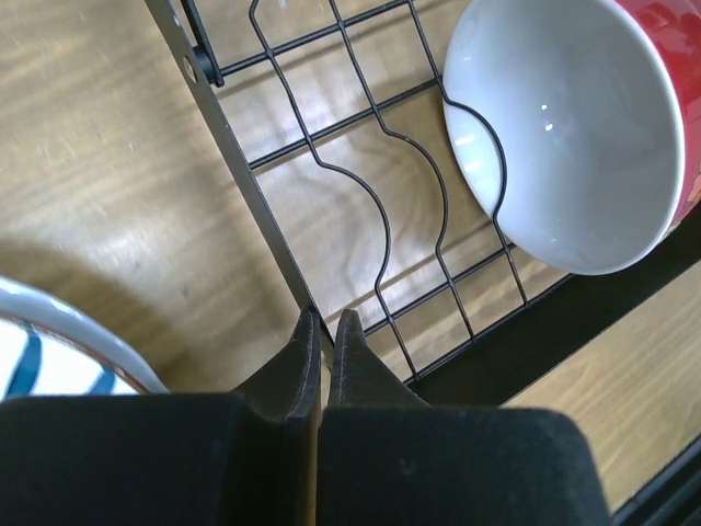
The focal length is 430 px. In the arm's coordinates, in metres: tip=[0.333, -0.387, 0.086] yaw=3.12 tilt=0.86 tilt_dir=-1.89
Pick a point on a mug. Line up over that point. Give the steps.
Mug: at (593, 114)
Where the gripper would land: (297, 298)
Offset right in the image ≈ 0.086 m
Offset up in the image ≈ 0.072 m
Image right, in the arm's axes = (cos(yaw), sin(yaw)) = (cos(3.12), sin(3.12)) = (-1.000, 0.022)
Image up, in the arm's axes = (-sin(yaw), cos(yaw)) = (-0.022, -1.000)
Move = offset right * image right + offset up * image up = 0.086 * (-1.000, 0.022) + 0.072 * (-0.022, -1.000) = (-0.088, -0.070) m
New position = tip + move = (0.333, -0.387) + (-0.088, -0.070) = (0.245, -0.457) m
Distance to move = sqrt((-0.088)^2 + (-0.070)^2) = 0.112 m
Lined up before the move (within 0.02 m)? 0.112 >= 0.02, so no
